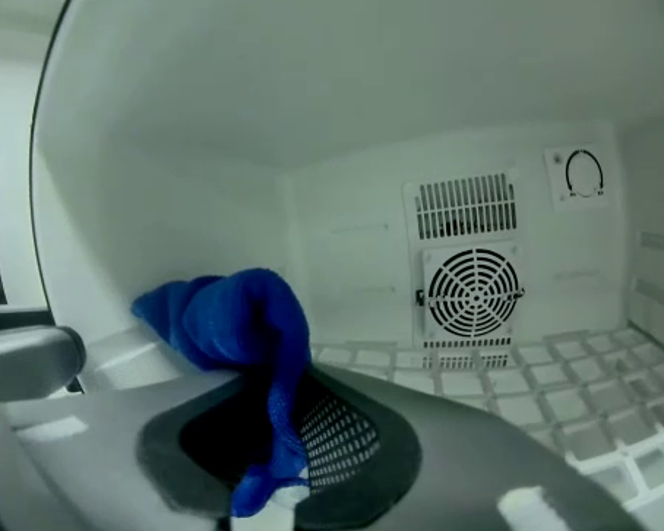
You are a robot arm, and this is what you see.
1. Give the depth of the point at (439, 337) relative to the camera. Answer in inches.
~8.0 inches
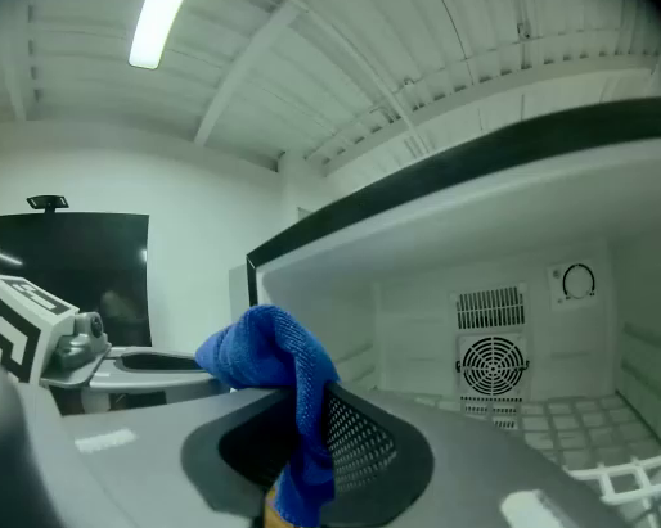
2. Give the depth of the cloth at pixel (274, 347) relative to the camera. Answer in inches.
~3.2 inches
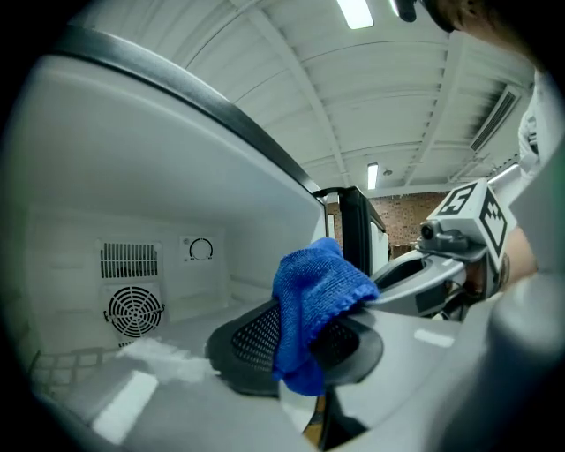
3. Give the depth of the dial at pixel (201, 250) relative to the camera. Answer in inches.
~8.8 inches
